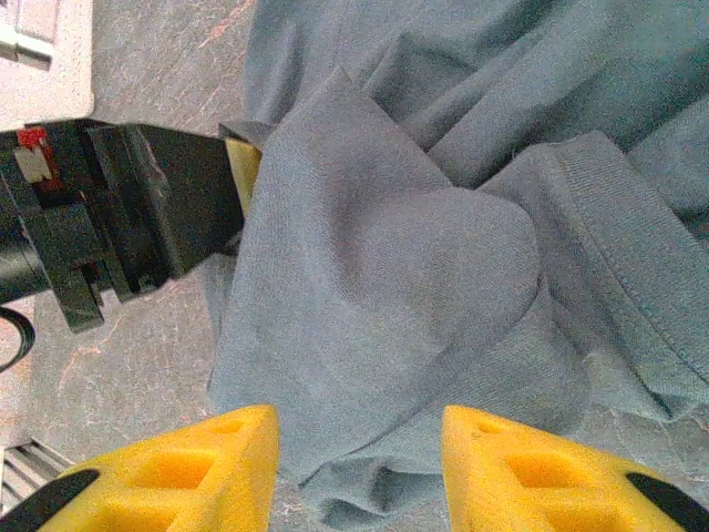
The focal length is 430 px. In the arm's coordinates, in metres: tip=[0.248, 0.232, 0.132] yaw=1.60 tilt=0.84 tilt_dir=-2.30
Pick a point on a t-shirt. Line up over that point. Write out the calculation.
T-shirt: at (377, 334)
Going straight down, the gripper lands at: (439, 396)
Offset right in the image ≈ -0.011 m
Offset up in the image ≈ 0.017 m
Image right, in the arm's axes = (cos(yaw), sin(yaw)) = (cos(1.60), sin(1.60)) = (-0.029, 1.000)
Image up, in the arm's axes = (-sin(yaw), cos(yaw)) = (-1.000, -0.029)
Move = offset right × image right + offset up × image up = -0.011 × (-0.029, 1.000) + 0.017 × (-1.000, -0.029) = (-0.017, -0.011) m
New position = tip + move = (0.248, 0.232) + (-0.017, -0.011) = (0.231, 0.221) m
Distance to move = √((-0.017)² + (-0.011)²) = 0.02025 m
Lined up to begin with (within 0.02 m)? 0.02025 ≥ 0.02, so no
